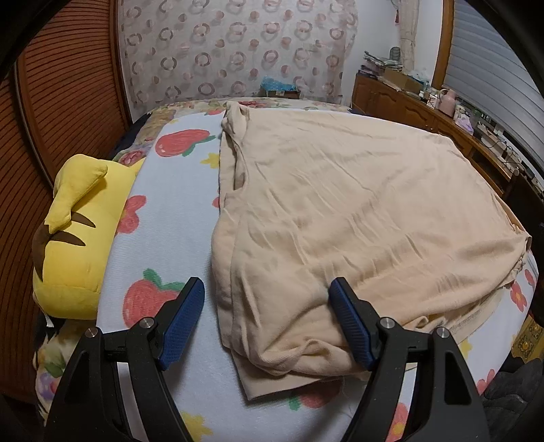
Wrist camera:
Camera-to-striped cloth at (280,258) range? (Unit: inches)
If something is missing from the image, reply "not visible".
not visible
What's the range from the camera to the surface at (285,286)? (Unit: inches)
Around 3.9 in
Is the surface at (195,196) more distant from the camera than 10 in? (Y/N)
N
